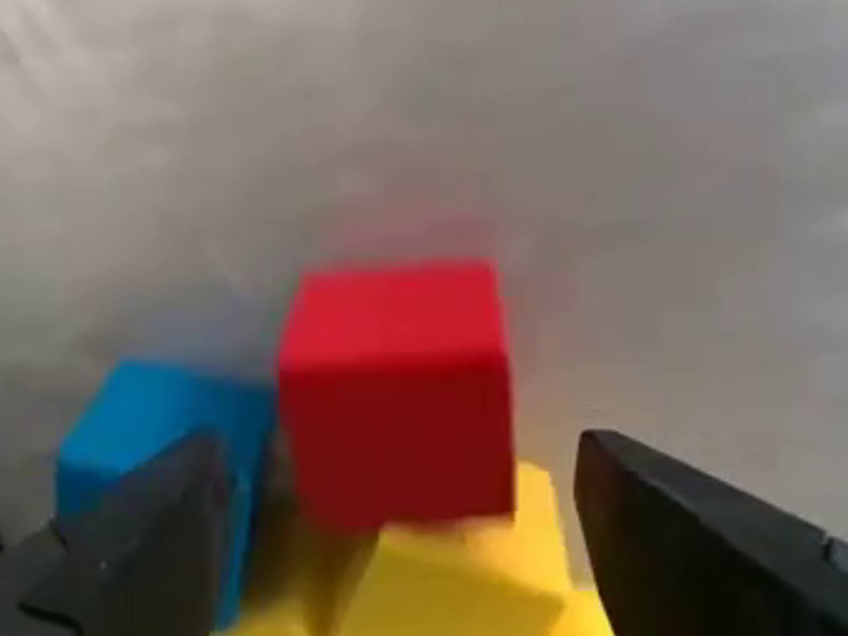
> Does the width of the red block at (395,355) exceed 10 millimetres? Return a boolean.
True
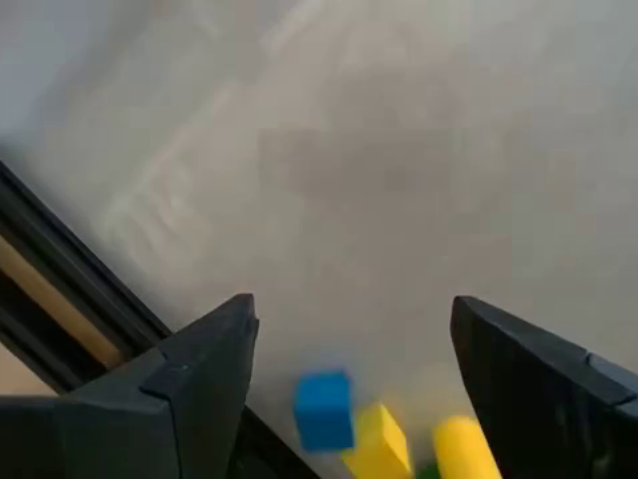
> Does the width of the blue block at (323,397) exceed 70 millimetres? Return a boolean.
False
